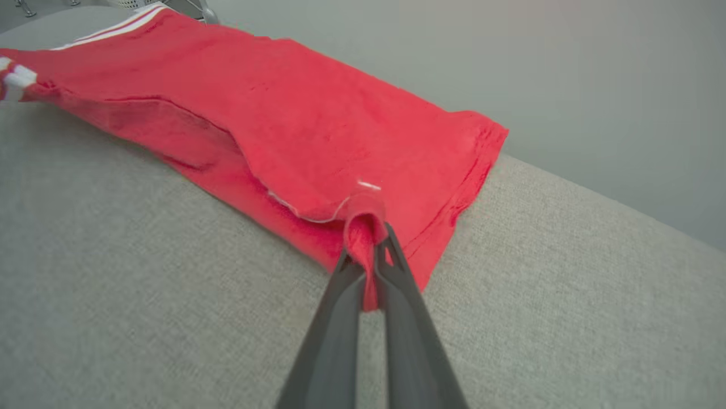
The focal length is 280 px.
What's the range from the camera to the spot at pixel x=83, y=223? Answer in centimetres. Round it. 19
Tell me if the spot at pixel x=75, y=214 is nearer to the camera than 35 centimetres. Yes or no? Yes
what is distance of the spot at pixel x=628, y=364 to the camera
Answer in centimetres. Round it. 17
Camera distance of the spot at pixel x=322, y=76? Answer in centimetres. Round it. 29
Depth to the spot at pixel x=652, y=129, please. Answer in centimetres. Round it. 34
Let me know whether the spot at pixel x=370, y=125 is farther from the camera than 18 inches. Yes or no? No
